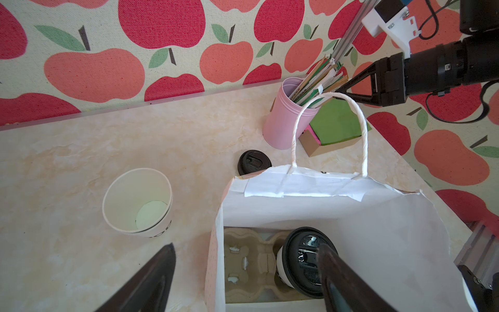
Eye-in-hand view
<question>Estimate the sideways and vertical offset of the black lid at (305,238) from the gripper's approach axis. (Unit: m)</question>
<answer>0.091 m right, 0.141 m down</answer>
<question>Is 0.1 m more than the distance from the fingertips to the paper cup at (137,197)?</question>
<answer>No</answer>
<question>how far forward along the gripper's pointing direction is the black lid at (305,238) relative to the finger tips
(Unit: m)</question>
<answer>Around 0.119 m</answer>
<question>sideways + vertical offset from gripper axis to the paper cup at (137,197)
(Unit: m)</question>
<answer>0.194 m left, 0.121 m down</answer>
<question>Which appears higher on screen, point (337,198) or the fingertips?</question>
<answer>Point (337,198)</answer>
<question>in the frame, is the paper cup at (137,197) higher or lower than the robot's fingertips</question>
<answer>Higher</answer>
